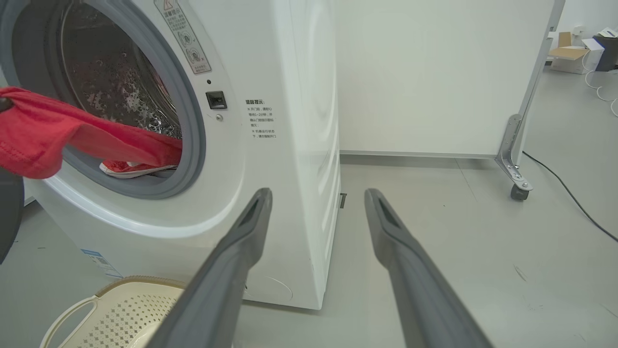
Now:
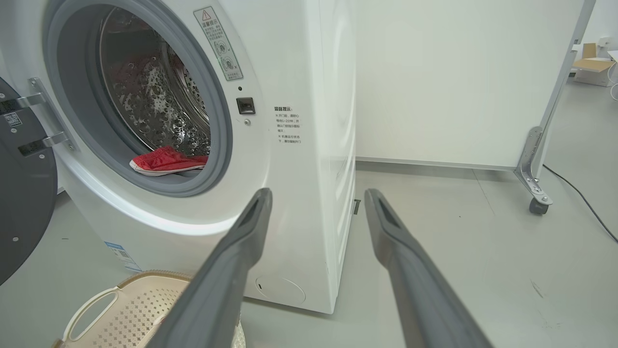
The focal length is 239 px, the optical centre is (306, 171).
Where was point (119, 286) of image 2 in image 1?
[97, 295]
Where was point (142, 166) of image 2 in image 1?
[112, 168]
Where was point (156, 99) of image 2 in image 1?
[129, 98]
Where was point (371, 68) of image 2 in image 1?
[351, 61]
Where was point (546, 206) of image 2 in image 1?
[527, 191]
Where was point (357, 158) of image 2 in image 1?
[341, 152]
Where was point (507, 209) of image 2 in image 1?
[489, 196]
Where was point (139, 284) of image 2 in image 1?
[119, 291]
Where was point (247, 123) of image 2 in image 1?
[219, 118]
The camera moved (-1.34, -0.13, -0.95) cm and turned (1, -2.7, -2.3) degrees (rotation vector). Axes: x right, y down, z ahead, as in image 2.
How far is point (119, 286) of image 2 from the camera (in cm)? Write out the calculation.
In image 1: (97, 295)
Lens distortion: too large to triangulate
Depth ≈ 44.6 cm
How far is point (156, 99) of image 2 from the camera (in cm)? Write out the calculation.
In image 1: (129, 98)
Lens distortion: small
With the camera's turn undone = (129, 98) rotated by (-1, 2.7, 2.3) degrees = (150, 98)
Shift in x = 150 - 156 = -6 px, too small to triangulate
Depth ≈ 55.9 cm
